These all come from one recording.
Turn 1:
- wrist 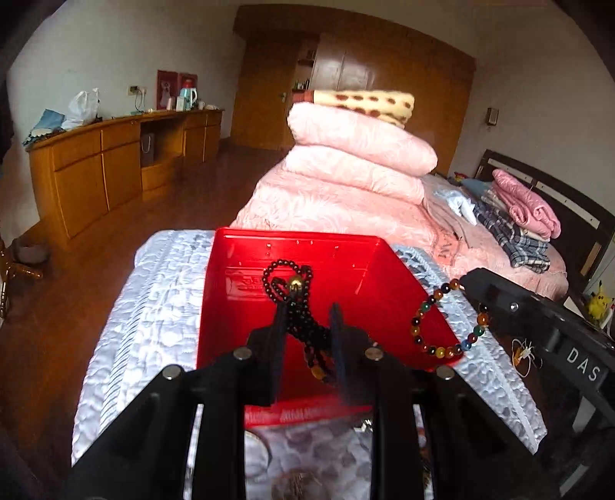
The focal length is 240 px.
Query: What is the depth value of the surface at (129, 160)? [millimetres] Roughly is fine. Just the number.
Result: 1201
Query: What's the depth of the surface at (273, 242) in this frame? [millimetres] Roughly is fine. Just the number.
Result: 324
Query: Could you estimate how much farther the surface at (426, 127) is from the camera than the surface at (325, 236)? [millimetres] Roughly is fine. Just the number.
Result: 2479
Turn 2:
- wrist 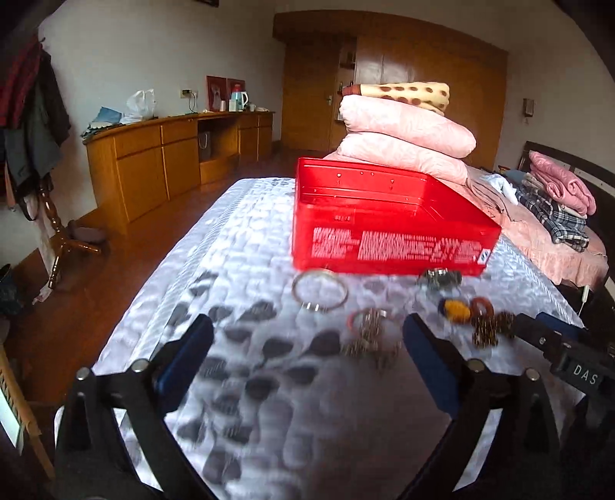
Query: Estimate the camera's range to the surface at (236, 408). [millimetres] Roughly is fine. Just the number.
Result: 112
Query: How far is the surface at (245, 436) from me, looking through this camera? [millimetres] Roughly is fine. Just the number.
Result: 98
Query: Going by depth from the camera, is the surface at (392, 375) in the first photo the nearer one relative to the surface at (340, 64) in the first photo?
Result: Yes.
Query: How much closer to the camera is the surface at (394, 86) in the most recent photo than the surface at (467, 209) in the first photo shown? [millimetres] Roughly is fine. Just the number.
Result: 135
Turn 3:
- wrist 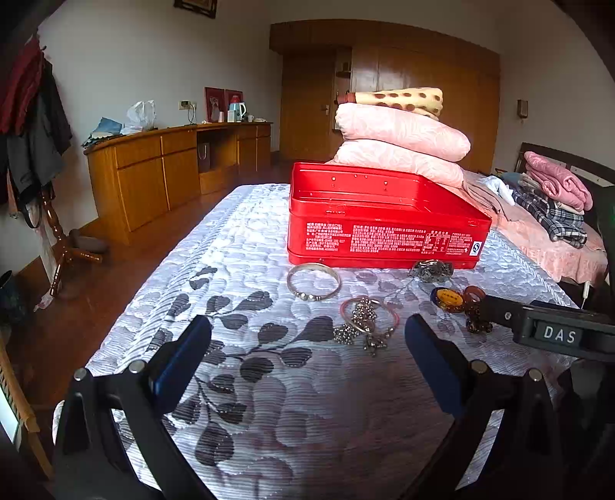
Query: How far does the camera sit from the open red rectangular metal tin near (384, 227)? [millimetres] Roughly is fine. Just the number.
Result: 220
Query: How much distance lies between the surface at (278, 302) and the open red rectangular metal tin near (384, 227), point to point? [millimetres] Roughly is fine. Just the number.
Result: 122
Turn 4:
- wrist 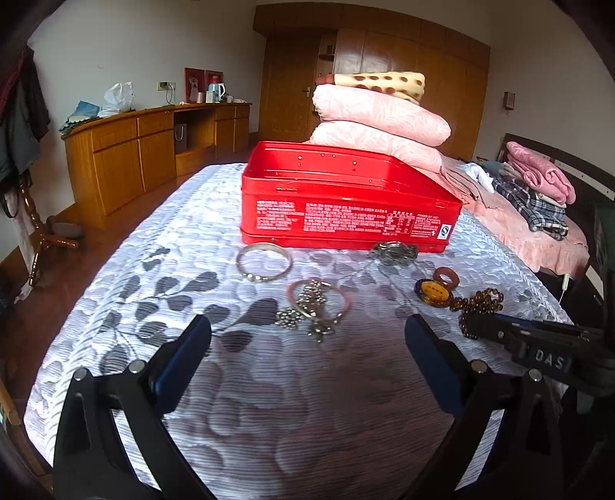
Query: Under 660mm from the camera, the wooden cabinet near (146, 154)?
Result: No.
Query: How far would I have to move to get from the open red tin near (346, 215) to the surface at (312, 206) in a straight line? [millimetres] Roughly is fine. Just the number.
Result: 34
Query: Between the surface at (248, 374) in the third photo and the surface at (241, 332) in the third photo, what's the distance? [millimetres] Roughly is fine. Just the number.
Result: 37
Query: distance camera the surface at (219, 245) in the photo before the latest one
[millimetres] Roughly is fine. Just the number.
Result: 269
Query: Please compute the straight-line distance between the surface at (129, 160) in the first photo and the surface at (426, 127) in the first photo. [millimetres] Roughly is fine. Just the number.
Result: 3591
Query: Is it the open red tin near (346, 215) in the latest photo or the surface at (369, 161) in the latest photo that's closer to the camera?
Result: open red tin near (346, 215) in the latest photo
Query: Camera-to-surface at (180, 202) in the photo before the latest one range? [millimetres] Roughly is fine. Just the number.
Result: 1596
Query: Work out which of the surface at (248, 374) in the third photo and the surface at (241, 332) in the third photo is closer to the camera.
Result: surface at (248, 374) in the third photo
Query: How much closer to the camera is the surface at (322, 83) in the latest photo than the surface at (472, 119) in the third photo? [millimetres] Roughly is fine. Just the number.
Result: 1541
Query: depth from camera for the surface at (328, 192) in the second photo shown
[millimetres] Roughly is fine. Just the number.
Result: 414
